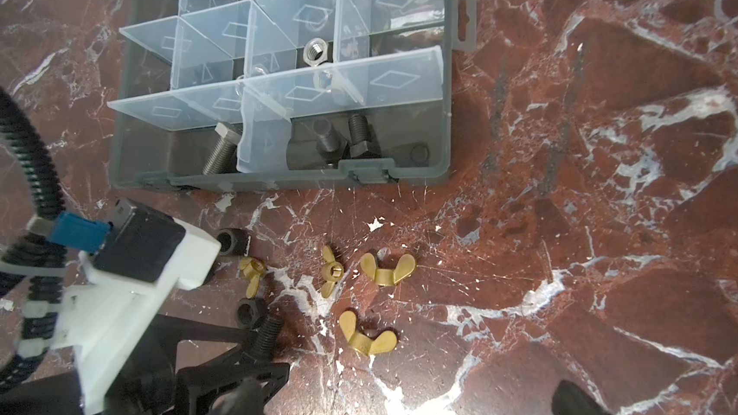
Quick check: fingertips to the silver screw at 219,148, along the approach axis, how far? Use a full sentence. -> Depth-wise, along the approach, the silver screw at 219,148 lies in front of the fingers by 208 millimeters.
how much do we shift the wrist sideways to center the fingers on the silver screw at 219,148
Use a full sentence. -> To line the gripper up with the silver screw at 219,148, it needs to move 164 millimeters to the left.
Tell me how to nudge the arm so it's aiming right at the silver nut at 316,52. Use a full sentence. -> Lining the jaws up with the silver nut at 316,52 requires a translation of 76 millimeters to the left and 101 millimeters up.
Which way and how far, horizontally and vertically, to line the fingers up with the organiser case at 278,177? Use a full sentence. -> The lateral and vertical move bringing the gripper in line with the organiser case at 278,177 is 89 millimeters to the left and 22 millimeters up.
Tell me the along-axis distance from the gripper's tips to the silver nut at 316,52. Use a full sentence. -> To be level with the silver nut at 316,52, the gripper must still advance 243 millimeters.
depth from camera for the organiser case at 278,177
Use a full sentence. -> The distance from the camera to the organiser case at 278,177 comes out to 214 millimeters.
